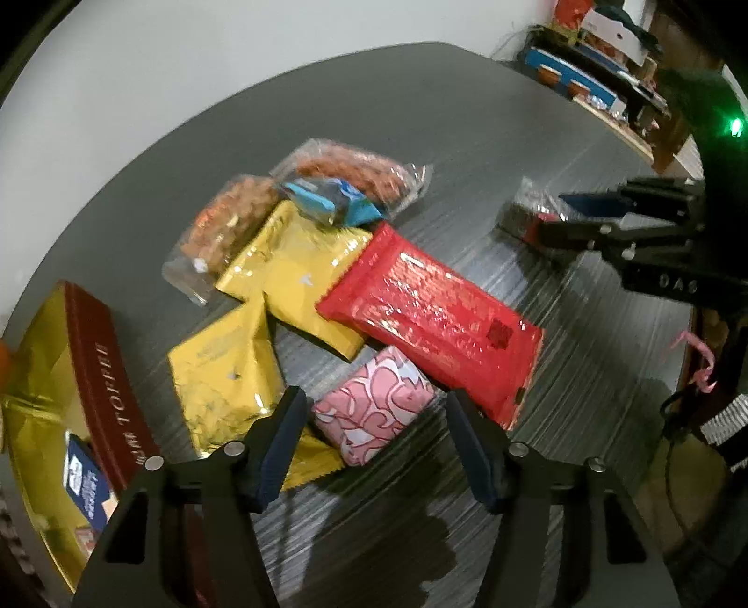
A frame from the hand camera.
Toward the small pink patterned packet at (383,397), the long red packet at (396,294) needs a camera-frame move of 0.7 centimeters left, 4.3 centimeters down and 2.1 centimeters back.
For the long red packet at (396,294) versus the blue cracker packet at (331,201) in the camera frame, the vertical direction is down.
